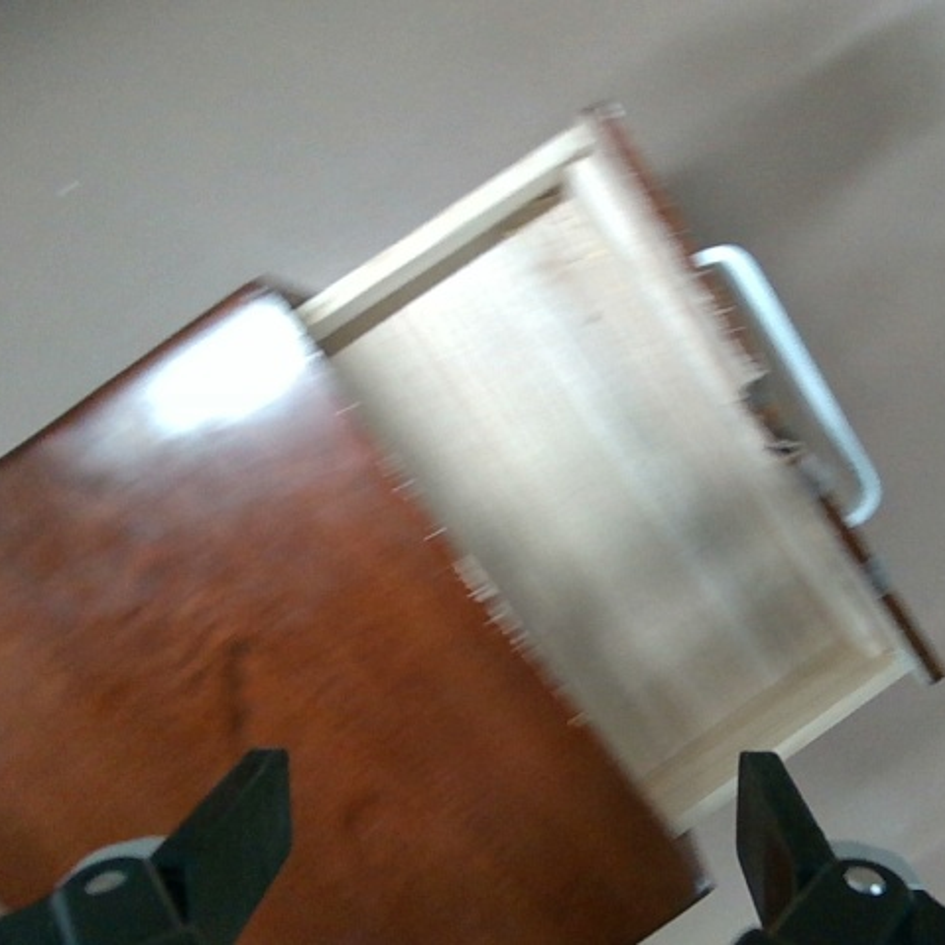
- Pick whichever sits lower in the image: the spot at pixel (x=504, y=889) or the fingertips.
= the spot at pixel (x=504, y=889)
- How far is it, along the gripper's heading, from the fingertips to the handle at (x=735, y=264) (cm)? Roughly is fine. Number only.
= 24
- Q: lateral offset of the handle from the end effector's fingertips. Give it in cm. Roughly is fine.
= 10 to the right
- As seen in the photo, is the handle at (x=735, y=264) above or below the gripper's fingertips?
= above
